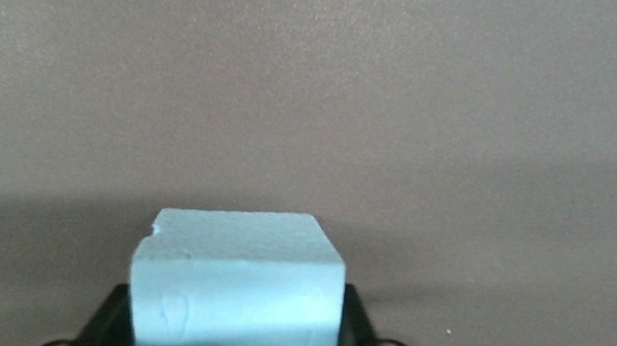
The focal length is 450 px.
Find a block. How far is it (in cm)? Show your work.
Location: (237, 290)
Edges: (133, 318), (339, 318)
Apparent size = 339 − 133 = 206 px
Physical size ≈ 5.9 cm
Depth = focal length × physical size / apparent size = 450 × 5.9 / 206 = 12.9 cm
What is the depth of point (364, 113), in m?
0.175
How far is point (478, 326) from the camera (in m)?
0.188
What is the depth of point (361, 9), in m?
0.171
